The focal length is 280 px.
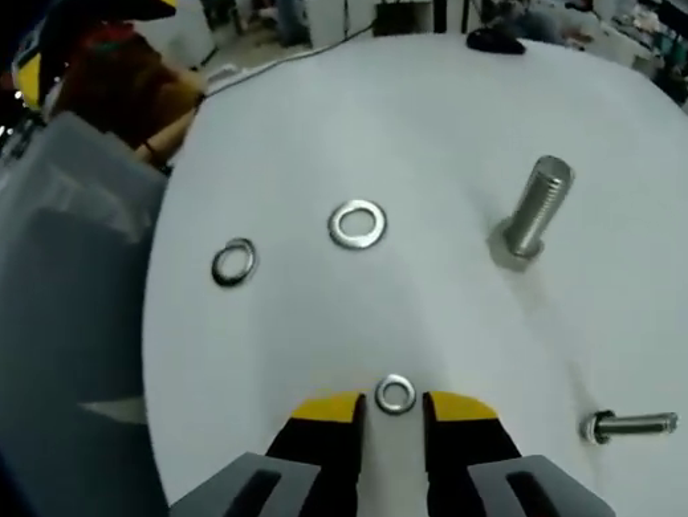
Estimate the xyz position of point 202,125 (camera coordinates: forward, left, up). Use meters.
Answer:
(0.285, 0.178, 0.161)

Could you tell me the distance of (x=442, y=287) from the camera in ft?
0.45

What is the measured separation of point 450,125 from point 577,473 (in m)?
0.26

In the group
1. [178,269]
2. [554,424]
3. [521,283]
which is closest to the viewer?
[554,424]

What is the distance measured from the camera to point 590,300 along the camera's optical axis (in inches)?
4.49

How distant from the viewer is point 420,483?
0.09 meters

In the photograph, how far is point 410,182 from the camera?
6.93 inches

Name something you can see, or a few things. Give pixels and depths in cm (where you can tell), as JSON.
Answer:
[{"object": "large upright bolt", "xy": [533, 211], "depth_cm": 10.2}, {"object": "small bolt", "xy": [629, 427]}, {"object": "small washer", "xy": [397, 395], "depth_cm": 11.5}]

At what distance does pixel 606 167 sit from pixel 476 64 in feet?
0.72

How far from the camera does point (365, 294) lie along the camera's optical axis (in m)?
0.14

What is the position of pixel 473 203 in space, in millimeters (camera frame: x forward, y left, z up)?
(160, -80, 35)

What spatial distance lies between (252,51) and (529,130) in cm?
420.6

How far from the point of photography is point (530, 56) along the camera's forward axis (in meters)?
0.30

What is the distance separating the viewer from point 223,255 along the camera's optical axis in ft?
0.57

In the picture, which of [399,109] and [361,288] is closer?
[361,288]

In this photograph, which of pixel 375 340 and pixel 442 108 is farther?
pixel 442 108

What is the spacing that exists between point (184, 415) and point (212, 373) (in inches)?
1.34

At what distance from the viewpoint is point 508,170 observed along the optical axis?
0.17 m
